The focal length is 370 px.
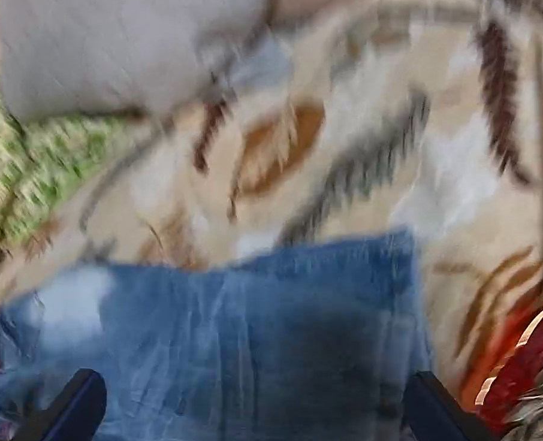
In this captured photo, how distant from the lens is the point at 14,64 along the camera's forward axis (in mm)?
528

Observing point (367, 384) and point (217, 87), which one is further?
point (217, 87)

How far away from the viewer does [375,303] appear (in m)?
0.222

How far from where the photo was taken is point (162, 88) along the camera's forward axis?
0.453 meters

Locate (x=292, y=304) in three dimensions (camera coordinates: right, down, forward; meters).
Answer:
(0.014, 0.055, 0.239)

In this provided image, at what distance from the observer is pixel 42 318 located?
1.163 feet

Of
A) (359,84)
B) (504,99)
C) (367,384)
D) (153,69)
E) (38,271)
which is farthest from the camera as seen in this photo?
(38,271)

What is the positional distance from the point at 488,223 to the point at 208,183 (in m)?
0.289

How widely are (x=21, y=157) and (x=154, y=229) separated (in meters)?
0.394

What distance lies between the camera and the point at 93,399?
89 mm

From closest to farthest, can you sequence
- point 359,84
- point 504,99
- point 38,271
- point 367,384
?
point 367,384 → point 504,99 → point 359,84 → point 38,271

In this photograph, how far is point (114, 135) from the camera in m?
0.564

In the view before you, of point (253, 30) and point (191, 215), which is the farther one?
point (253, 30)

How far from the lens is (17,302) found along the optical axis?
14.80 inches

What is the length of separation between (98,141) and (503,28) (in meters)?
0.609

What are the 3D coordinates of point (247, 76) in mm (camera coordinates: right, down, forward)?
(-30, -194, 467)

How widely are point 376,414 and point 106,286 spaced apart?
0.903 feet

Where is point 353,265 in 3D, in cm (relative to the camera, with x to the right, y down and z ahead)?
(5.4, 2.9, 23.7)

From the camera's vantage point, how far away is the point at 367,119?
34.6 centimetres

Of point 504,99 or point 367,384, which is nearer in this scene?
point 367,384

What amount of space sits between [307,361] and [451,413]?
142 mm

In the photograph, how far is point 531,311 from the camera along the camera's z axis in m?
0.190

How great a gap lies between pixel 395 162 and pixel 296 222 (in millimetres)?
103
